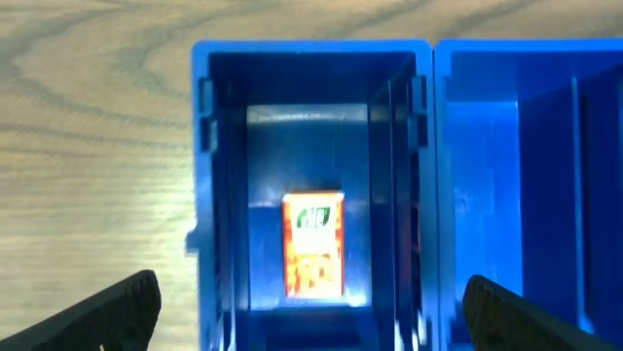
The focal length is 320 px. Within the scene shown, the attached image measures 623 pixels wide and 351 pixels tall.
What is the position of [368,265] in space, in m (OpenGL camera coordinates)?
(0.042, -0.059, -0.208)

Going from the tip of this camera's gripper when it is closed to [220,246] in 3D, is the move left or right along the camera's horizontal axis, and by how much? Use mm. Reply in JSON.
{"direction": "left", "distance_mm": 37}

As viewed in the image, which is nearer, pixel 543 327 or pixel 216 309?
pixel 543 327

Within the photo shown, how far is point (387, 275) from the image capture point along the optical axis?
0.580 feet

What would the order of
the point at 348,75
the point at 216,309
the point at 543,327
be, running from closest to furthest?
the point at 543,327 < the point at 216,309 < the point at 348,75

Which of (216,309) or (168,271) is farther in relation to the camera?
(168,271)

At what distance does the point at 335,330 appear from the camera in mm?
194

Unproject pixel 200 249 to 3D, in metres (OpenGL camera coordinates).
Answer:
(-0.042, -0.029, -0.127)

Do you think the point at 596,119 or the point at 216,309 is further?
the point at 596,119

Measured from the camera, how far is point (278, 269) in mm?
207

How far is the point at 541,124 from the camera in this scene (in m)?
0.19

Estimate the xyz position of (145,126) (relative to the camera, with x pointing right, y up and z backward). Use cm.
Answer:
(-10.7, 3.4, -21.1)

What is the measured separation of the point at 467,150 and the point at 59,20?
11.34 inches

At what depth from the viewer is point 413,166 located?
139 millimetres

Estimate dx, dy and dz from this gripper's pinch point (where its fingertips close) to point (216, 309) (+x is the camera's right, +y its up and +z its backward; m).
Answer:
(-0.036, -0.018, -0.032)

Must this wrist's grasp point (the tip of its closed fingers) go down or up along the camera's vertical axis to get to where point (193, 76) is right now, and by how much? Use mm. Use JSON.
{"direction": "up", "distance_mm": 76}

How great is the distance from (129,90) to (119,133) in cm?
3.0

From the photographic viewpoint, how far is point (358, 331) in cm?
19.2

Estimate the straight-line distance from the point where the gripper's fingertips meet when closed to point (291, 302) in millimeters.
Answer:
121

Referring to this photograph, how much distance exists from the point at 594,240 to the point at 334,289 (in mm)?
135

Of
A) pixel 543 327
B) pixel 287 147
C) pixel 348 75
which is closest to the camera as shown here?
pixel 543 327

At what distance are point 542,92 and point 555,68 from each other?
4.0 centimetres

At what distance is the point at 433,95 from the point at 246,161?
0.12m

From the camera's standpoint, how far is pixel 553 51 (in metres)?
0.13

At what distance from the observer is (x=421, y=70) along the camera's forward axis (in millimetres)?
130

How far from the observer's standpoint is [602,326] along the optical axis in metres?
0.16

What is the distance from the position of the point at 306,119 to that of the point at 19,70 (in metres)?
0.20
